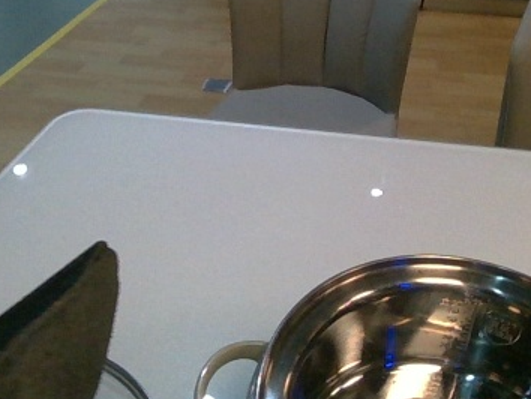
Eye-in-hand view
Forward distance along the approach axis, fingertips to the pot at (420, 372)?
(A) 20.0 centimetres
(B) 9.5 centimetres
(A)
To get the tool pointing straight at the pot at (420, 372), which way do I go and by how much?
(A) 8.0 centimetres left and 27.4 centimetres up
(B) 8.0 centimetres right and 27.4 centimetres down
(C) 8.0 centimetres right and 27.4 centimetres up
(D) 8.0 centimetres left and 27.4 centimetres down
(B)
